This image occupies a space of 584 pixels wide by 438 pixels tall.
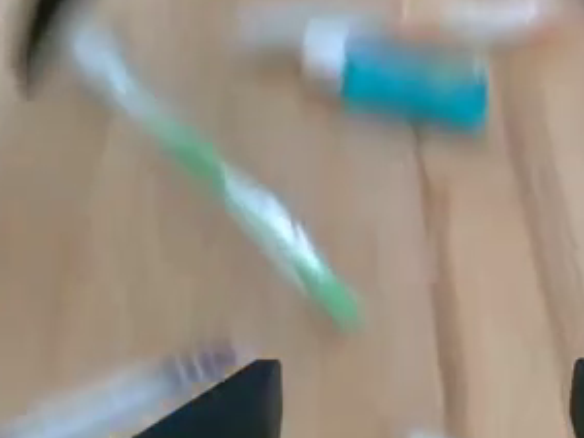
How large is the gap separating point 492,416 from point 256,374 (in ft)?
0.549

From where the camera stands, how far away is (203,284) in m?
0.261

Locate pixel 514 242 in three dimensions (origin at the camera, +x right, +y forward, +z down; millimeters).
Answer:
(98, 286, 10)

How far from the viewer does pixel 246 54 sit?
1.114 ft

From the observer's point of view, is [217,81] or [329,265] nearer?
[329,265]

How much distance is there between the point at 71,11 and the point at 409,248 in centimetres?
15.3

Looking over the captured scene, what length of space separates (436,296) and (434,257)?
0.019 m

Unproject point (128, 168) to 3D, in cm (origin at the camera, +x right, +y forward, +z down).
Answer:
(-6.7, 29.1, -2.1)

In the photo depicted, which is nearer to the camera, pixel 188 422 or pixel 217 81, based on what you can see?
pixel 188 422

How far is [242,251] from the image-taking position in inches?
10.68

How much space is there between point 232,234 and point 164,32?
12.5cm

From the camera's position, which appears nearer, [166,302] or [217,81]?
[166,302]

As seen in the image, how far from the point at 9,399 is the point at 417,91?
0.220 metres

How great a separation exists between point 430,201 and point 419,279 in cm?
4.3

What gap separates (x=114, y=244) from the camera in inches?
10.57

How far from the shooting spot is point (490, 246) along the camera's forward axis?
28.3 cm

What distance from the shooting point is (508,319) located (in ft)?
0.861

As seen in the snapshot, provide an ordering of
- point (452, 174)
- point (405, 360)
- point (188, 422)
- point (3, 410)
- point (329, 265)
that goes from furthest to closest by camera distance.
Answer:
point (452, 174) > point (329, 265) > point (405, 360) > point (3, 410) > point (188, 422)

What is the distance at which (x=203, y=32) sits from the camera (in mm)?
347

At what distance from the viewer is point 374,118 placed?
322 millimetres

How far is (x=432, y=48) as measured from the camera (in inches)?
14.09

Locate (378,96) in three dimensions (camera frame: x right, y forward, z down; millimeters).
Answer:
(42, 322, -58)

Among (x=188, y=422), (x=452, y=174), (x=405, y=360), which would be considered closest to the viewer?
(x=188, y=422)
